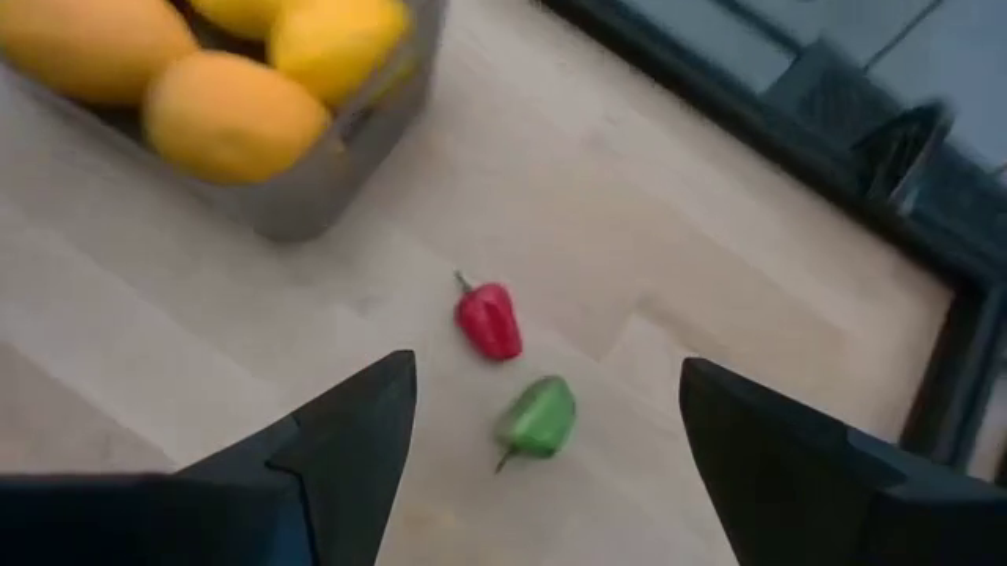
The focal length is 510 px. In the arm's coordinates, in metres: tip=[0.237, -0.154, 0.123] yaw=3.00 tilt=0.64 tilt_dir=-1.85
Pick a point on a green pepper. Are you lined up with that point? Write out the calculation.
Green pepper: at (537, 417)
Going straight down, the gripper lands at: (499, 403)
Offset right in the picture ≈ 0.014 m
Offset up in the picture ≈ -0.007 m
Picture right, in the arm's axes = (cos(yaw), sin(yaw)) = (cos(3.00), sin(3.00)) = (-0.990, 0.141)
Picture up, in the arm's axes = (-sin(yaw), cos(yaw)) = (-0.141, -0.990)
Move = offset right × picture right + offset up × picture up = 0.014 × (-0.990, 0.141) + (-0.007) × (-0.141, -0.990) = (-0.013, 0.009) m
Target = tip + move = (0.237, -0.154) + (-0.013, 0.009) = (0.224, -0.145) m
Distance to move = √((-0.013)² + 0.009²) = 0.016 m
Lined up (within 0.02 m)? 0.016 < 0.02, so yes
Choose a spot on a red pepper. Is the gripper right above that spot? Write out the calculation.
Red pepper: at (490, 319)
Going straight down, the gripper lands at: (499, 403)
Offset right in the picture ≈ -0.007 m
Offset up in the picture ≈ 0.035 m
Picture right, in the arm's axes = (cos(yaw), sin(yaw)) = (cos(3.00), sin(3.00)) = (-0.990, 0.141)
Picture up, in the arm's axes = (-sin(yaw), cos(yaw)) = (-0.141, -0.990)
Move = offset right × picture right + offset up × picture up = -0.007 × (-0.990, 0.141) + 0.035 × (-0.141, -0.990) = (0.002, -0.036) m
Target = tip + move = (0.237, -0.154) + (0.002, -0.036) = (0.239, -0.190) m
Distance to move = √(0.002² + (-0.036)²) = 0.036 m
Lined up (within 0.02 m)? 0.036 ≥ 0.02, so no
